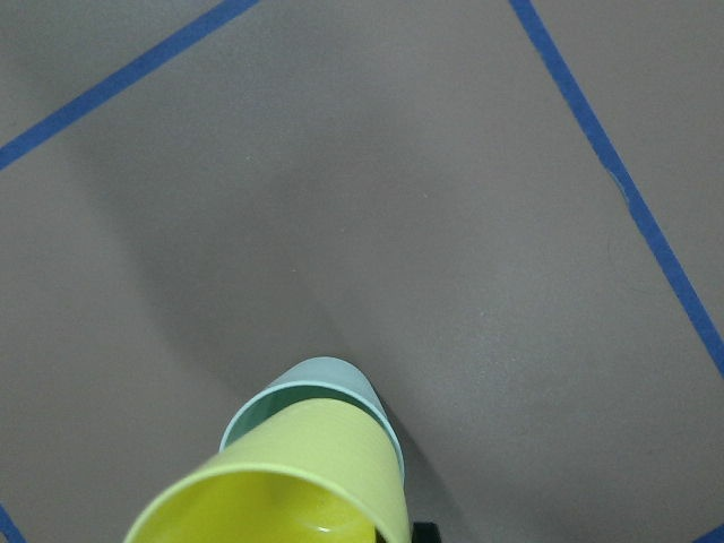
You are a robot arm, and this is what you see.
3D dist the green cup seen at (x=321, y=380) to pixel (x=157, y=524)	0.09 m
farthest of pixel (x=537, y=52) and the green cup seen at (x=321, y=380)	pixel (x=537, y=52)
spatial distance pixel (x=395, y=367) to pixel (x=397, y=424)	0.03 m
pixel (x=537, y=52) ↔ pixel (x=396, y=69) distance	0.08 m
pixel (x=619, y=468) z-depth	0.30 m
